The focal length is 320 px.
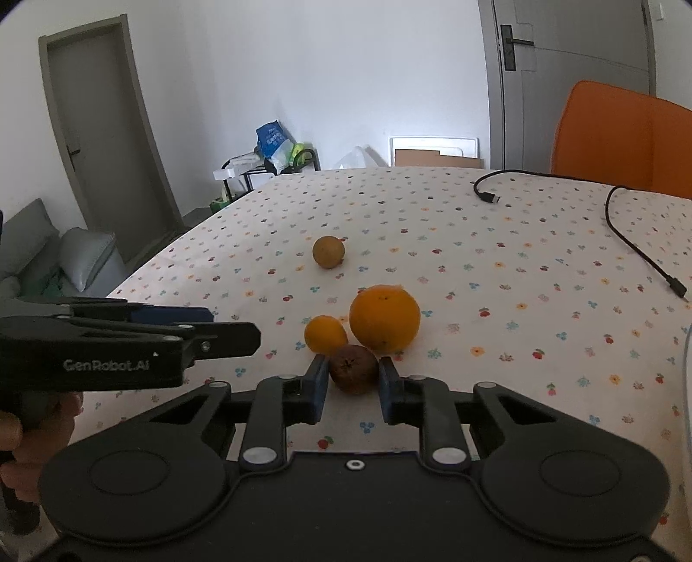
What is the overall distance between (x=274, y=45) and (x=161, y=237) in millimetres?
1757

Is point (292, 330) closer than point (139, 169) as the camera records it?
Yes

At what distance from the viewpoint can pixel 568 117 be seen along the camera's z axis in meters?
0.42

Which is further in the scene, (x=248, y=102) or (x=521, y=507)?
(x=248, y=102)

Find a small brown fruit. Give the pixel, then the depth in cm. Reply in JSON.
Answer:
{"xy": [354, 368], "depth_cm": 13.6}

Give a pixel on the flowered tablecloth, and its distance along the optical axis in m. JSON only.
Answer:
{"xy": [519, 268], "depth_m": 0.220}

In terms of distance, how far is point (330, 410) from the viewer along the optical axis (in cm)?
15.4

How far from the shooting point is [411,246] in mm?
266

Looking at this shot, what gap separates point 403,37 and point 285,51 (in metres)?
0.68

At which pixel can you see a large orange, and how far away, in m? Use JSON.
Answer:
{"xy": [384, 317], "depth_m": 0.166}

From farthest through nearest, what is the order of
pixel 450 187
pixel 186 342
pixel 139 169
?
pixel 139 169
pixel 450 187
pixel 186 342

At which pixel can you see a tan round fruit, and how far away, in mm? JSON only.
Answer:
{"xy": [328, 251], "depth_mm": 253}

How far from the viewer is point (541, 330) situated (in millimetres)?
169

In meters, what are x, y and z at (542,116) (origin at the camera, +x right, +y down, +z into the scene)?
(0.850, -0.773, 1.142)

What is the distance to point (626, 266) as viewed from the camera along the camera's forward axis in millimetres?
197

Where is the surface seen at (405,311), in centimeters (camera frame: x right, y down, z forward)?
(2.6, 1.3, 16.8)

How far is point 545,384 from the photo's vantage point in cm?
14.1

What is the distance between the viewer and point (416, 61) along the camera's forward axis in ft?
4.11

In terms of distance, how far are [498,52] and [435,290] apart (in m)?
1.46

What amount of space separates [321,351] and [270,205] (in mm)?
288

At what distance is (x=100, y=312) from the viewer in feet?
0.47
